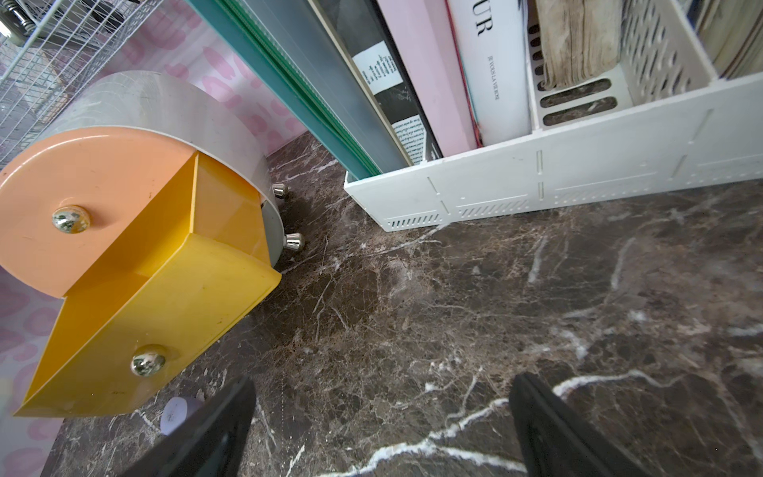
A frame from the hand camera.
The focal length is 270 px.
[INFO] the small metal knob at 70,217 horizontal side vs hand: left
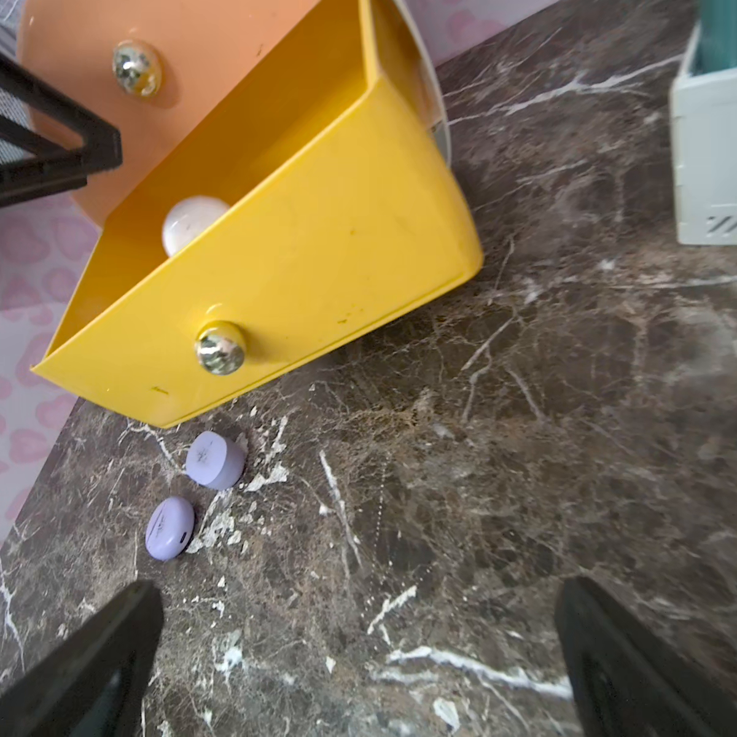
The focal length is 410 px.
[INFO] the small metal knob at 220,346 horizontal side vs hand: left
